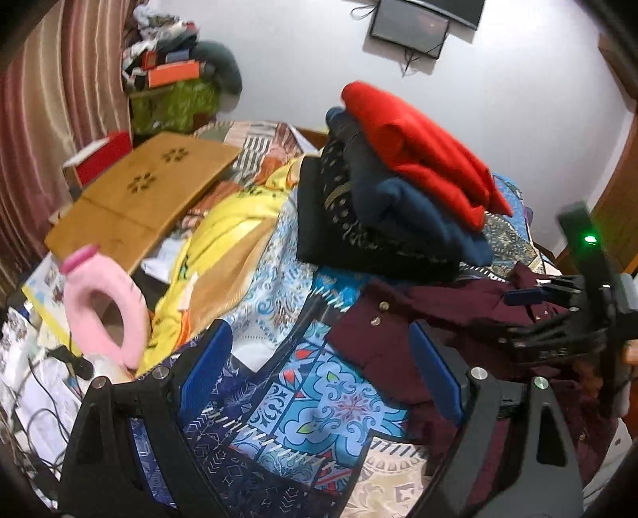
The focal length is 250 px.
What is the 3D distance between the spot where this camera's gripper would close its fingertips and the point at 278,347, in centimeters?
14.7

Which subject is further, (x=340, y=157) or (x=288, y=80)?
(x=288, y=80)

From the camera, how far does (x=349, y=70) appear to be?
1.09 meters

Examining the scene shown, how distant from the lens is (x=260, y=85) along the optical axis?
3.965 feet

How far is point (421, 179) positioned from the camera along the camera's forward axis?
0.716ft

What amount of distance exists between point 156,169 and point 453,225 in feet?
2.06

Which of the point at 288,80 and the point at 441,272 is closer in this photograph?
the point at 441,272

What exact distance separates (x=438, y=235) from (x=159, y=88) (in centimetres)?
137.6

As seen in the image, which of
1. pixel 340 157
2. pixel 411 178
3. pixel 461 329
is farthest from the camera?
pixel 340 157

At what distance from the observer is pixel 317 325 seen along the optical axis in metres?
0.30

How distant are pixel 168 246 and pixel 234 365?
310 mm

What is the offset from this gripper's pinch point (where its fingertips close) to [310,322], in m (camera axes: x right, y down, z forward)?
(-0.011, 0.046, 0.164)

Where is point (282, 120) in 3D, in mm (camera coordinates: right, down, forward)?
(-236, -873, 1373)

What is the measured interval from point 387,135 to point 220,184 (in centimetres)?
50.4

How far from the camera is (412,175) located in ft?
0.70

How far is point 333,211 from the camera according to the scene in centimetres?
31.1

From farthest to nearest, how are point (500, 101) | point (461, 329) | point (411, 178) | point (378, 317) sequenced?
point (500, 101) → point (378, 317) → point (461, 329) → point (411, 178)

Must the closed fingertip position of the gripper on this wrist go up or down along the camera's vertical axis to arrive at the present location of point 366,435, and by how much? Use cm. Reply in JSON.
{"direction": "down", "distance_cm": 13.7}

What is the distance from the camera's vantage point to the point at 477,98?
1009 mm

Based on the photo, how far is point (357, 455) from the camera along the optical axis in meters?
0.17

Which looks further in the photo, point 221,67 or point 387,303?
point 221,67

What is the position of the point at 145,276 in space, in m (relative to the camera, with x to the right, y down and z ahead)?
(-0.296, 0.033, 0.339)

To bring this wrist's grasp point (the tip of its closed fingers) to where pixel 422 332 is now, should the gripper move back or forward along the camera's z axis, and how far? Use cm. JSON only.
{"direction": "back", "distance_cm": 3.5}

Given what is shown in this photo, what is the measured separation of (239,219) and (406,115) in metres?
0.24

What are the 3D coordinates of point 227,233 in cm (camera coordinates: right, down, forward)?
(-12.1, -3.1, 30.3)

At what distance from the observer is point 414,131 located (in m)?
0.19

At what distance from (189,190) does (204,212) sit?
2.45 inches
